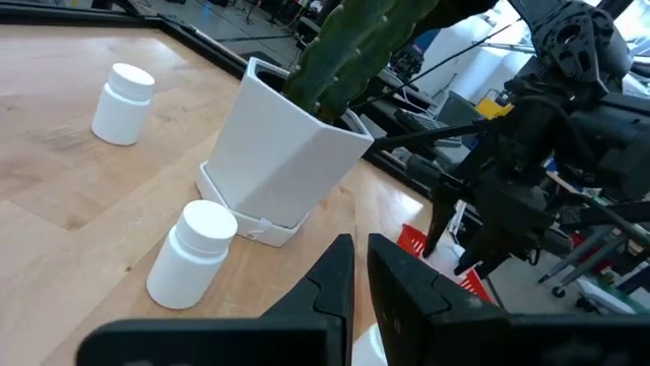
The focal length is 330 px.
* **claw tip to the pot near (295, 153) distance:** 17 centimetres.
